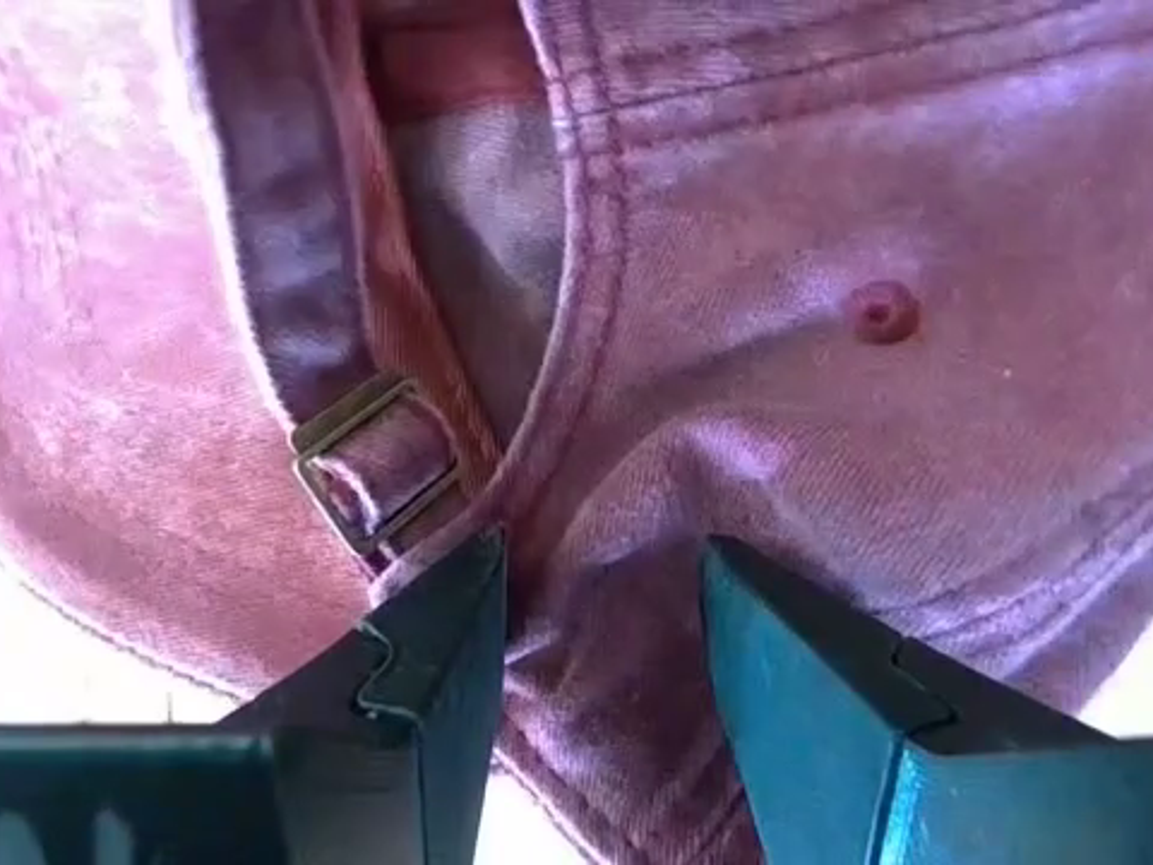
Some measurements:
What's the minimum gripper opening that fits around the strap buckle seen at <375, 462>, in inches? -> about 0.9 in
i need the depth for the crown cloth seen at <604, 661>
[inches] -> about 4.7 in
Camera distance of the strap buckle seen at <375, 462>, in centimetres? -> about 11.9 cm
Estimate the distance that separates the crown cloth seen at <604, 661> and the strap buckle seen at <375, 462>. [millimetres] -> about 46 mm
